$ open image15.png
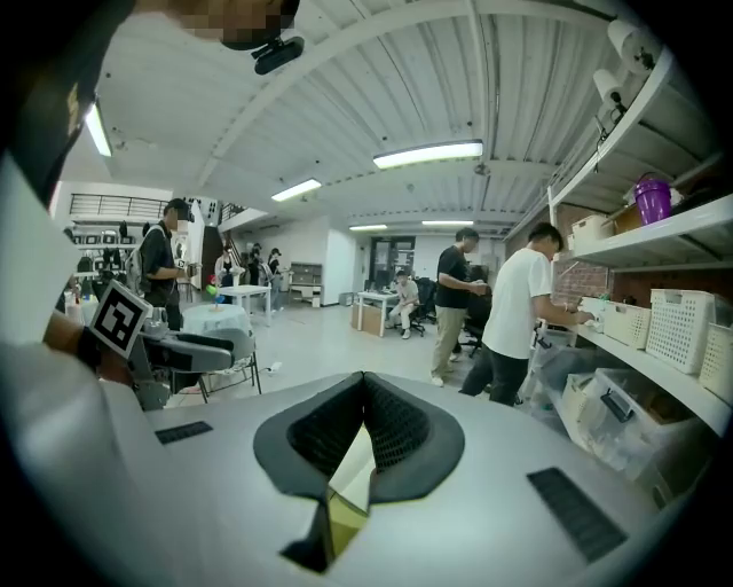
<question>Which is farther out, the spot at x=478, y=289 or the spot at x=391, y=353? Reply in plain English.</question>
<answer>In terms of distance to the camera, between the spot at x=478, y=289 and the spot at x=391, y=353 the larger belongs to the spot at x=391, y=353.</answer>
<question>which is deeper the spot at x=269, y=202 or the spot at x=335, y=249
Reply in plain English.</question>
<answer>Depth comparison of the spot at x=269, y=202 and the spot at x=335, y=249: the farther is the spot at x=335, y=249.</answer>
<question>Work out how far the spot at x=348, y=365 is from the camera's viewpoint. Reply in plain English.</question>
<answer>From the lens, the spot at x=348, y=365 is about 2.0 metres away.</answer>
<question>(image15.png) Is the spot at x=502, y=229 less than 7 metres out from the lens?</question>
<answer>Yep.</answer>
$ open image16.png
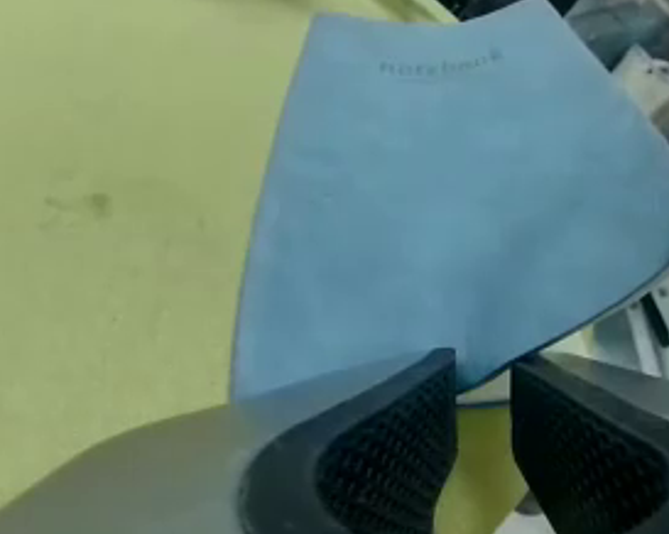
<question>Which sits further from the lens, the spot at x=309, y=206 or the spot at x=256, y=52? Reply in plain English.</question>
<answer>Out of the spot at x=256, y=52 and the spot at x=309, y=206, the one further from the camera is the spot at x=256, y=52.</answer>
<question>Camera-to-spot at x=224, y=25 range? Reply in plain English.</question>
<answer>The spot at x=224, y=25 sits 0.2 metres from the camera.</answer>
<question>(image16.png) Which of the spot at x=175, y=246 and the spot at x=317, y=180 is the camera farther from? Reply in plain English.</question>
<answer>Ranking the spot at x=175, y=246 and the spot at x=317, y=180 by depth, the farther comes out as the spot at x=317, y=180.</answer>
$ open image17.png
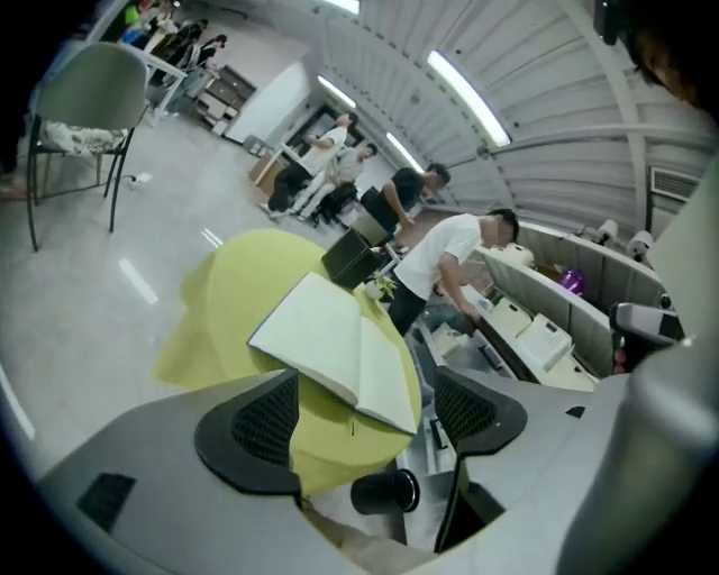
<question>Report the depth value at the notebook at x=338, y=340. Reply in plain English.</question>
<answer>The range from the camera to the notebook at x=338, y=340 is 0.2 metres.</answer>
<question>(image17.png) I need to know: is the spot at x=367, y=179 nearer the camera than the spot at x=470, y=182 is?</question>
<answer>Nope.</answer>
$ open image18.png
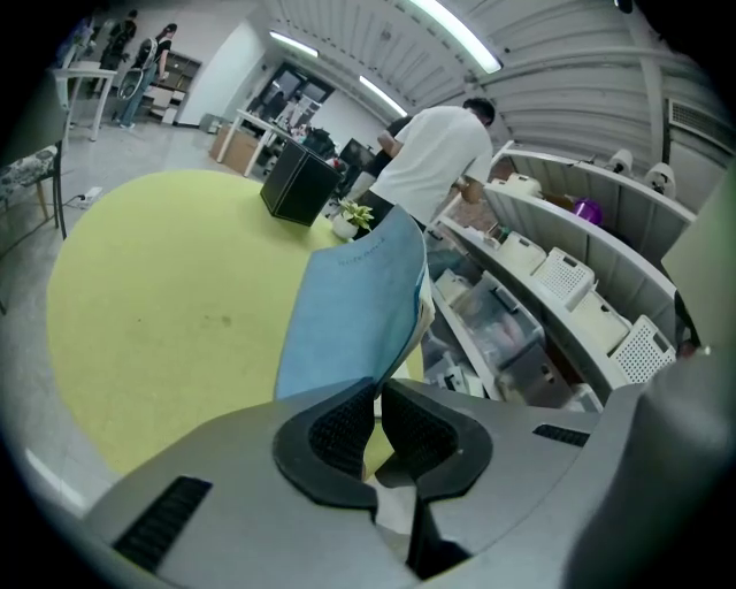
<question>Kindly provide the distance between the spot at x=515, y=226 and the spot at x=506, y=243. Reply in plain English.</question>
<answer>The distance separating the spot at x=515, y=226 and the spot at x=506, y=243 is roughly 0.6 metres.</answer>
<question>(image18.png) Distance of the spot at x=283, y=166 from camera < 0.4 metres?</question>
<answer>Yep.</answer>
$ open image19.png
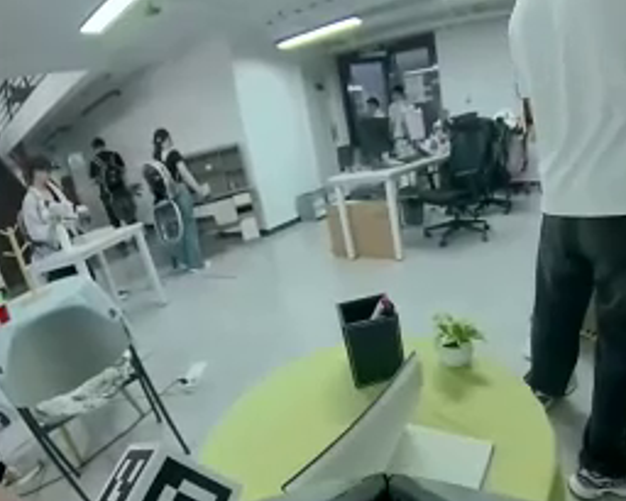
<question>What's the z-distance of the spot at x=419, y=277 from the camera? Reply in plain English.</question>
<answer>As far as I can tell, the spot at x=419, y=277 is 2.6 metres from the camera.</answer>
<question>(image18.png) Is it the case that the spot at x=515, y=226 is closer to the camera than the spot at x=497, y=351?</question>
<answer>Nope.</answer>
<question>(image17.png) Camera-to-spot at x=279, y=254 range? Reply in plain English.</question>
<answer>The camera is separated from the spot at x=279, y=254 by 0.3 metres.</answer>
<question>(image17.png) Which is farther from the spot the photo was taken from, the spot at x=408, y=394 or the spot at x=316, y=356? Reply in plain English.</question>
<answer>Of the spot at x=408, y=394 and the spot at x=316, y=356, the one sitting further away is the spot at x=408, y=394.</answer>
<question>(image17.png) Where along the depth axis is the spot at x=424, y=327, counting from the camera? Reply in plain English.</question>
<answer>Looking through the camera, the spot at x=424, y=327 is about 1.3 metres away.</answer>
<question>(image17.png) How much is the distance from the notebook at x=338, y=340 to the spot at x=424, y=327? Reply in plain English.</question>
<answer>The distance separating the notebook at x=338, y=340 and the spot at x=424, y=327 is roughly 1.2 metres.</answer>
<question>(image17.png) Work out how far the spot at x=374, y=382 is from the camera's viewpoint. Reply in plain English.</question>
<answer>The picture puts the spot at x=374, y=382 at a depth of 0.2 metres.</answer>
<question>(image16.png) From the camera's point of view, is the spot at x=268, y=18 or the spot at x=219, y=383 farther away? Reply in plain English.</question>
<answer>Of the spot at x=219, y=383 and the spot at x=268, y=18, the one farther from the camera is the spot at x=268, y=18.</answer>
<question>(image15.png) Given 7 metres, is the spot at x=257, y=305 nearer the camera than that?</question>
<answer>Yep.</answer>
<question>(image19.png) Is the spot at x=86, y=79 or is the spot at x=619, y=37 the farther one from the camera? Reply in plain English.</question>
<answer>As for the spot at x=86, y=79 and the spot at x=619, y=37, the farther away is the spot at x=86, y=79.</answer>
